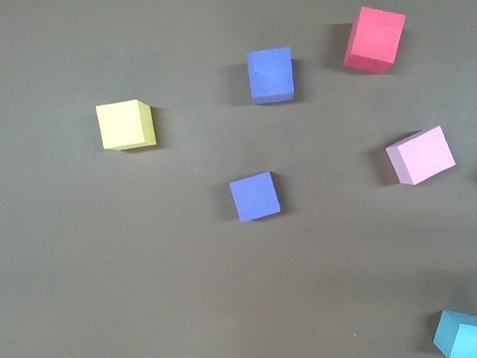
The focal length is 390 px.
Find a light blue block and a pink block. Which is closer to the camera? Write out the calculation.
Light blue block: pixel (464, 337), depth ≈ 57.8 cm
Pink block: pixel (375, 33), depth ≈ 51.0 cm
Compare the depths: 51.0 < 57.8
Closer: pink block
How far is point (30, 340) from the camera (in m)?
0.682
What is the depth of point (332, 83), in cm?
58.3
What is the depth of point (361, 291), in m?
0.637
